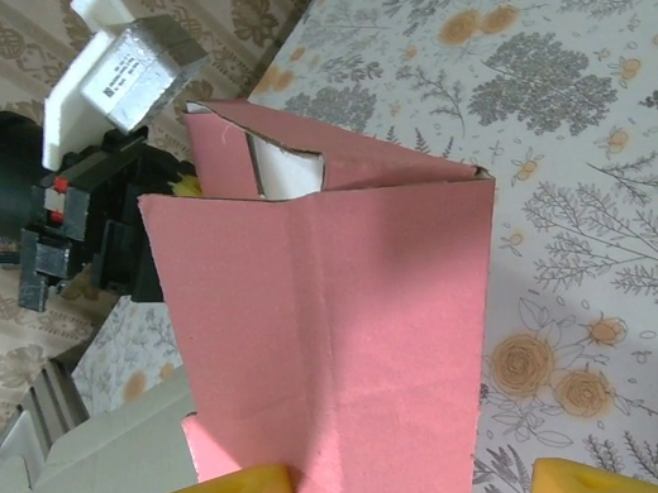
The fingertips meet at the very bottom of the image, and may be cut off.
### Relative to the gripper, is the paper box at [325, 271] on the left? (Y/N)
Y

